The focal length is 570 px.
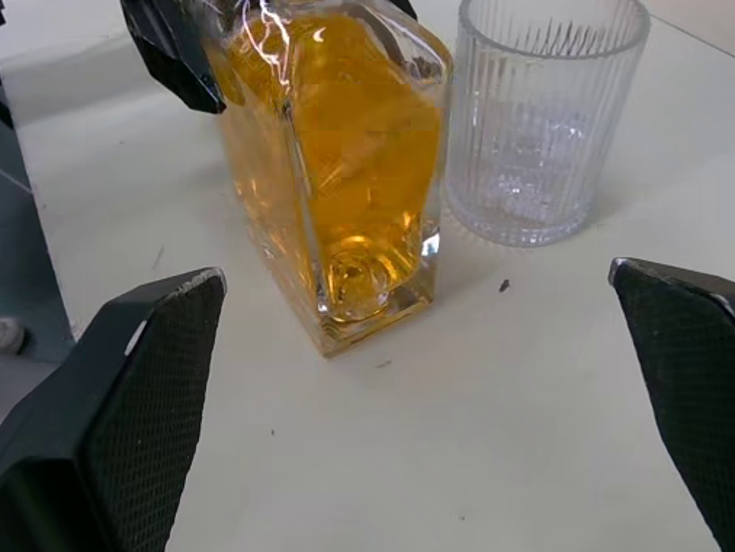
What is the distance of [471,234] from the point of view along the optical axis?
0.849 ft

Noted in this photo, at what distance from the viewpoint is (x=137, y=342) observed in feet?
0.23

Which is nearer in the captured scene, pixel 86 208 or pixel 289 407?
pixel 289 407

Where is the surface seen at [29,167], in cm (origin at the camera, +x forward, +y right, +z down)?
(29.3, -17.9, -5.7)

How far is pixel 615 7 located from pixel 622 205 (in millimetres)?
93

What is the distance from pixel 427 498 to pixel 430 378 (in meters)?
0.04

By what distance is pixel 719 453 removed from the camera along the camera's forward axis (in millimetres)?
75

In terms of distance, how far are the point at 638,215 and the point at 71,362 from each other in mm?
254

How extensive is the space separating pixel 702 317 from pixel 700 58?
33.7 centimetres

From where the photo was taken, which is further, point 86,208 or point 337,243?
point 86,208

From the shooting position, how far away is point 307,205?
0.17 metres

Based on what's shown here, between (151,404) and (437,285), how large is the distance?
0.590 feet

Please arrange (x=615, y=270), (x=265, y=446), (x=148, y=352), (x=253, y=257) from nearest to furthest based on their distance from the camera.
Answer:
1. (x=148, y=352)
2. (x=615, y=270)
3. (x=265, y=446)
4. (x=253, y=257)

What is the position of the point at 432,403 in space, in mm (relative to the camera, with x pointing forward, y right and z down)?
(209, 23, 46)

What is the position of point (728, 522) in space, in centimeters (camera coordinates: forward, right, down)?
(7.5, 4.7, 3.2)

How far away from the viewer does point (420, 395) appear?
210 millimetres

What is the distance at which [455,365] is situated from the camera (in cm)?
21.8

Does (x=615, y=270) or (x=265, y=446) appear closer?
(x=615, y=270)

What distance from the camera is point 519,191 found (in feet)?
0.75

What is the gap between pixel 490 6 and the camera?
0.22 meters

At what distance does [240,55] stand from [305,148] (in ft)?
0.11

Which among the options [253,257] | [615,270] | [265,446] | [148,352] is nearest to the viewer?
[148,352]

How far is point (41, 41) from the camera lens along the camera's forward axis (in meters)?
0.37
